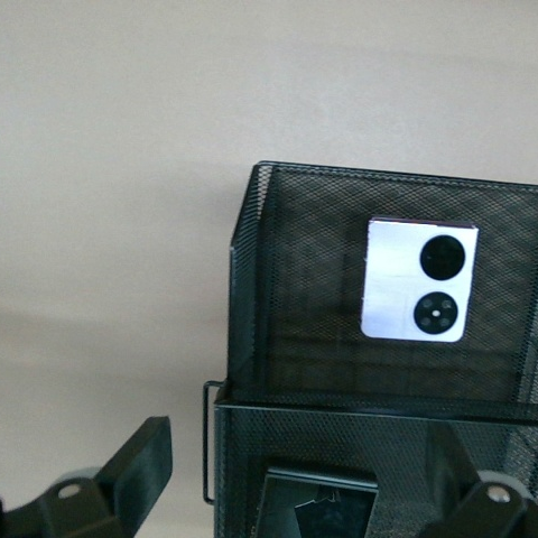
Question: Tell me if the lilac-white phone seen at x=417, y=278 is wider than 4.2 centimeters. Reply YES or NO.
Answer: YES

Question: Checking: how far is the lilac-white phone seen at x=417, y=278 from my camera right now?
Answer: It's roughly 301 millimeters from the lens.

